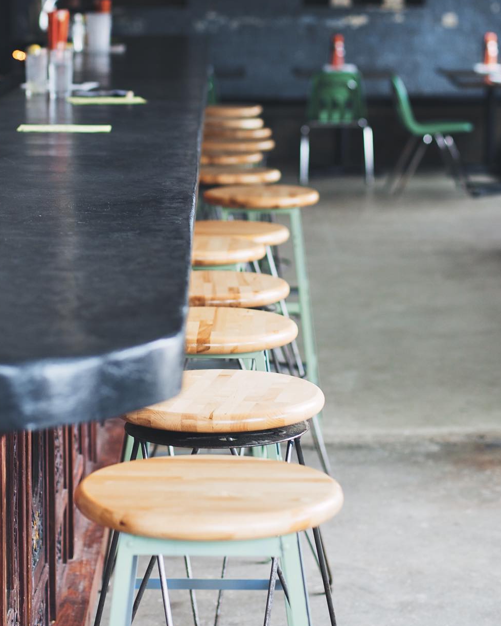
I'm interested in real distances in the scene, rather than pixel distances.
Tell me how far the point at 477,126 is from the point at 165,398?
9953 mm

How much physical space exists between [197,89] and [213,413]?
2436 mm

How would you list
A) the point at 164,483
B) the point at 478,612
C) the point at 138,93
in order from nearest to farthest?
the point at 164,483 → the point at 478,612 → the point at 138,93

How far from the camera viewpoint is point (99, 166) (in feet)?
7.67

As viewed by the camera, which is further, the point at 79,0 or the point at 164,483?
the point at 79,0

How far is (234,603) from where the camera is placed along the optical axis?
109 inches

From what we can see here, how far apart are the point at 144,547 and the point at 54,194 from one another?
0.72 metres

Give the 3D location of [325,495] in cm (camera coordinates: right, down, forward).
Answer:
(10, 24, 160)

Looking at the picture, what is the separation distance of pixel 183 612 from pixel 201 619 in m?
0.06

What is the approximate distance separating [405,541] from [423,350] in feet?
6.13

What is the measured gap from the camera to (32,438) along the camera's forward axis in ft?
7.14

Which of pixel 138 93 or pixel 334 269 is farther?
pixel 334 269

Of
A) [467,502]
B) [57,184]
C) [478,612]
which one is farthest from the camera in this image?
[467,502]

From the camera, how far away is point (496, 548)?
120 inches

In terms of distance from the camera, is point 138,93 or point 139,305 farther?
point 138,93

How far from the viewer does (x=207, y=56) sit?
6.30m

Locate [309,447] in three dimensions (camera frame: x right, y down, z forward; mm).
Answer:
(182, 416, 3807)

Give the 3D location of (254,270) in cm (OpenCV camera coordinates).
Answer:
(1, -12, 357)

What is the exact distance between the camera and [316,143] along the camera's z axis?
35.5 ft

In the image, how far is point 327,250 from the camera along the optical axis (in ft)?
23.2

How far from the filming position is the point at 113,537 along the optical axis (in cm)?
204

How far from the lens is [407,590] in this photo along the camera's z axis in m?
2.82

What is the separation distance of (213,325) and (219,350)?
0.10m
